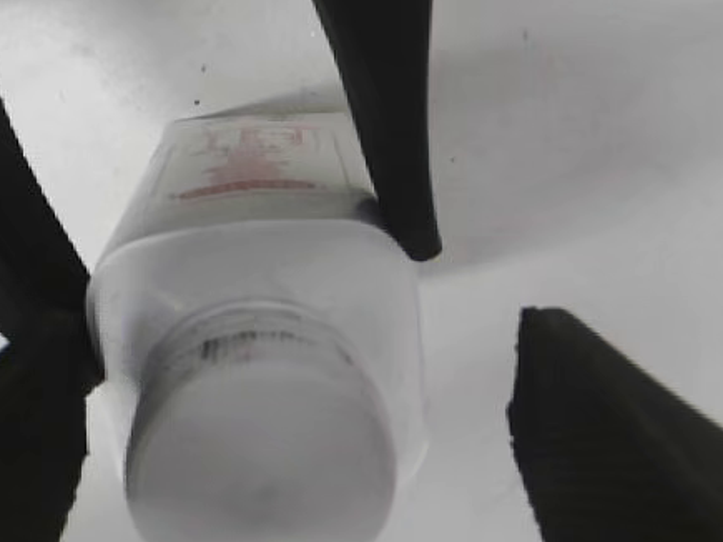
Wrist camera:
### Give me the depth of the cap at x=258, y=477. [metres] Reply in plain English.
Roughly 0.113 metres from the viewpoint.

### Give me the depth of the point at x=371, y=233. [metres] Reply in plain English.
Roughly 0.135 metres from the viewpoint.

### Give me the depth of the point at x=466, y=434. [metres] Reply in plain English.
Roughly 0.262 metres from the viewpoint.

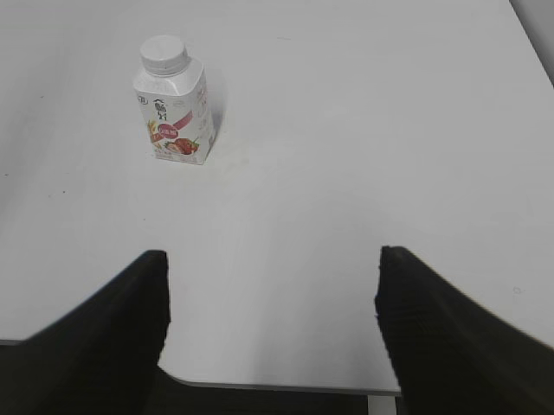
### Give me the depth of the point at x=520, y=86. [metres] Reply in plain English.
Roughly 0.507 metres from the viewpoint.

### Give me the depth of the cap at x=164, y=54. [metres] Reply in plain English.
Roughly 0.360 metres from the viewpoint.

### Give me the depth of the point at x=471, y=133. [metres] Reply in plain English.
Roughly 0.467 metres from the viewpoint.

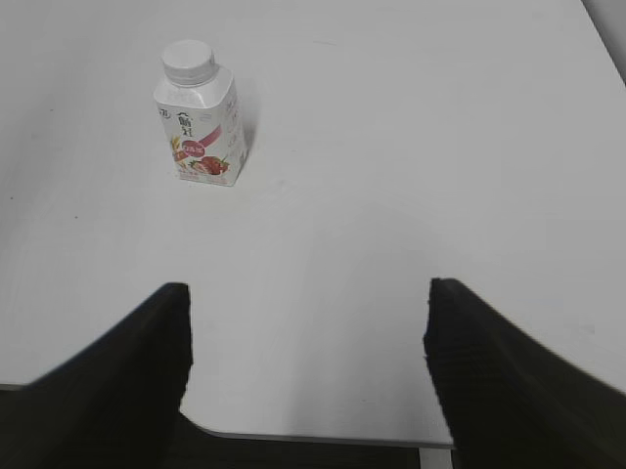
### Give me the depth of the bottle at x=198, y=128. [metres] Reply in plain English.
Roughly 0.385 metres from the viewpoint.

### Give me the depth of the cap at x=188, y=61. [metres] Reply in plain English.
Roughly 0.360 metres from the viewpoint.

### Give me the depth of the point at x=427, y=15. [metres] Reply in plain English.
Roughly 0.601 metres from the viewpoint.

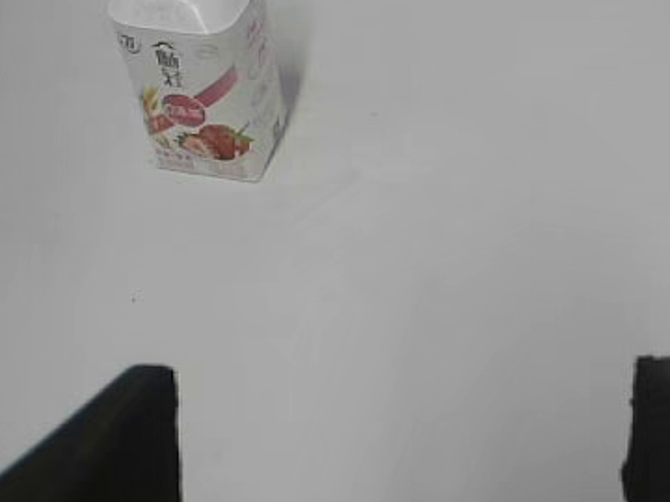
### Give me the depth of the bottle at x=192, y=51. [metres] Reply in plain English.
Roughly 0.382 metres from the viewpoint.

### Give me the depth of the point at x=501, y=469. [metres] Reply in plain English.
Roughly 0.359 metres from the viewpoint.

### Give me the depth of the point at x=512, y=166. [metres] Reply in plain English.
Roughly 0.446 metres from the viewpoint.

